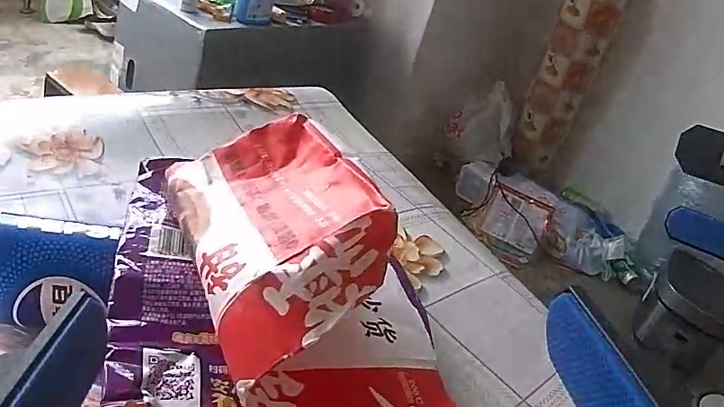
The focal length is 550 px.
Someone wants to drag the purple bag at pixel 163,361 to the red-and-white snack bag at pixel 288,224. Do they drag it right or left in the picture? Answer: right
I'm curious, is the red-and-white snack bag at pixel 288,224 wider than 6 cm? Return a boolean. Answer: true
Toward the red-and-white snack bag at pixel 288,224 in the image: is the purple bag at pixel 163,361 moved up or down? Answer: up
